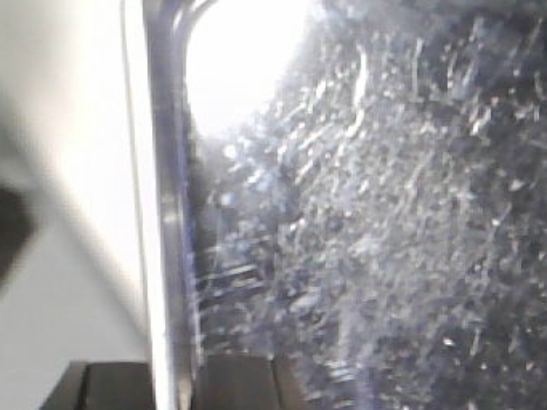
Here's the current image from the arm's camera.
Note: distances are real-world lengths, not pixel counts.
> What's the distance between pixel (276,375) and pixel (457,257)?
83 mm
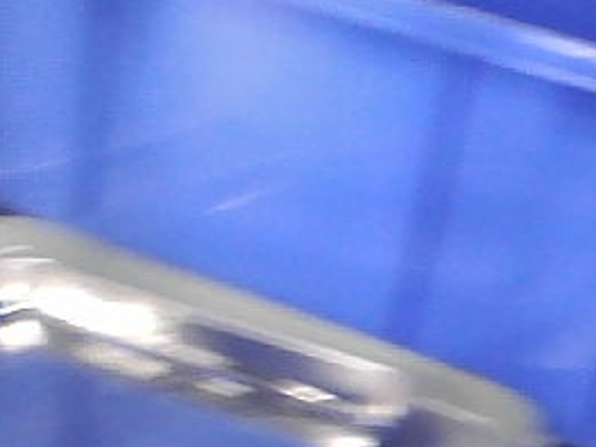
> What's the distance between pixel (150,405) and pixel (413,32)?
190 mm
